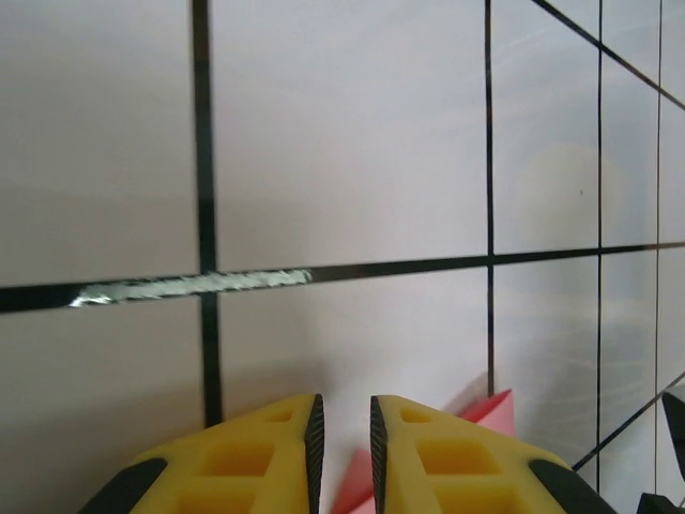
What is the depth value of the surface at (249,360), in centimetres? Maybe 8.8 centimetres.
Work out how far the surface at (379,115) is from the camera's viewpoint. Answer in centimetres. Around 11.0 centimetres.
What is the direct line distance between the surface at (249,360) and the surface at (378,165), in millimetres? Close to 58 millimetres.
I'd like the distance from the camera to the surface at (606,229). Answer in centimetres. Estimated at 21.4 centimetres.
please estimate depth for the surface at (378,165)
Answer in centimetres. 11.0 centimetres or so.
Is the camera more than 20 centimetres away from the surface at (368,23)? Nope
